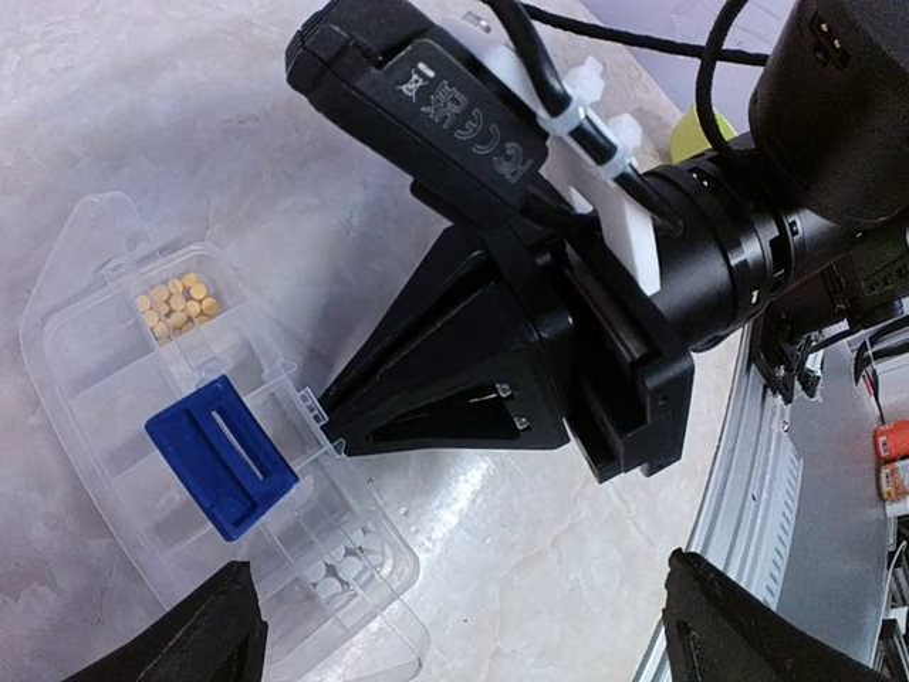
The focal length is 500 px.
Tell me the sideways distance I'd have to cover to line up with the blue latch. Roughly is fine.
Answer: 0.06 m to the left
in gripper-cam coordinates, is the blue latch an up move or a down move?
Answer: Up
